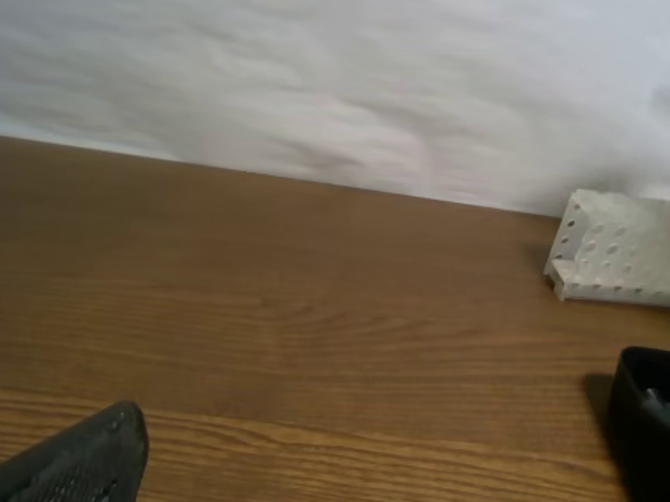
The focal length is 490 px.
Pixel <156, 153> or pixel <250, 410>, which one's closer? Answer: Pixel <250, 410> is closer to the camera.
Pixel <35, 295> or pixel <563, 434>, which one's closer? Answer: Pixel <563, 434> is closer to the camera.
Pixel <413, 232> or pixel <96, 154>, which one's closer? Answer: Pixel <413, 232> is closer to the camera.
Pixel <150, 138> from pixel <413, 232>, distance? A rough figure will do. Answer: Approximately 357 mm.
